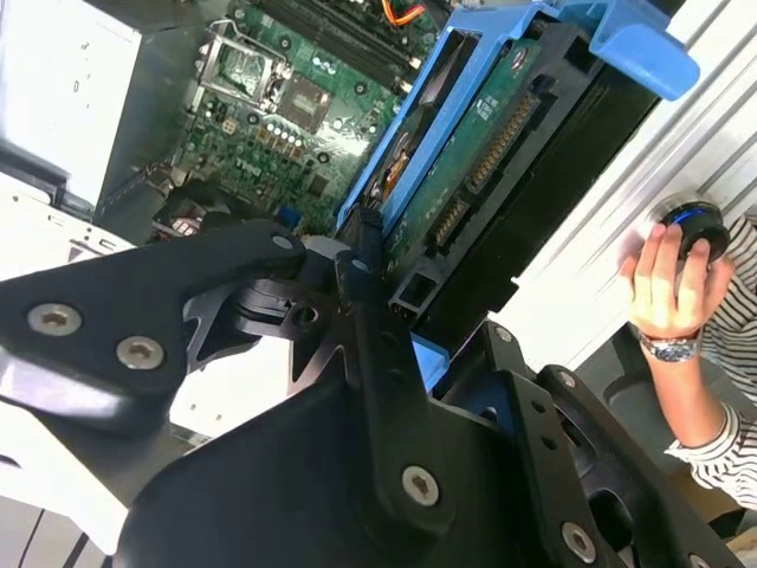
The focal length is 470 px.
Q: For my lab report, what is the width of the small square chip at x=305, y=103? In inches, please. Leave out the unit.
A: 1.6
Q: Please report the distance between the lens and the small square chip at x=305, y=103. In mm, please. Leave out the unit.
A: 432
